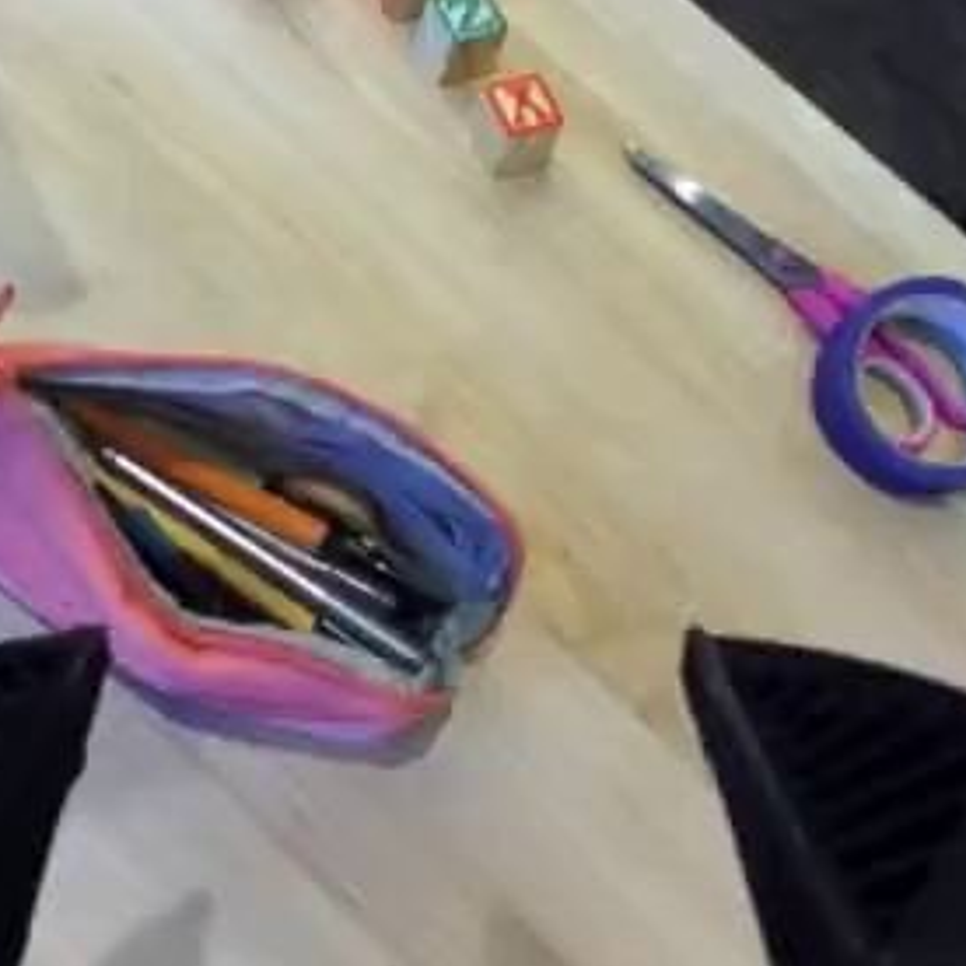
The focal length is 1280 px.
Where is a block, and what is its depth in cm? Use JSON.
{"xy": [519, 110], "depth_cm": 57.0}
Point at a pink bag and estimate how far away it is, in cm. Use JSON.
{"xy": [5, 502], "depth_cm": 44.0}
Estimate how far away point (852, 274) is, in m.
0.61
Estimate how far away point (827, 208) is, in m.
0.62
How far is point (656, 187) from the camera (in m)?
0.61
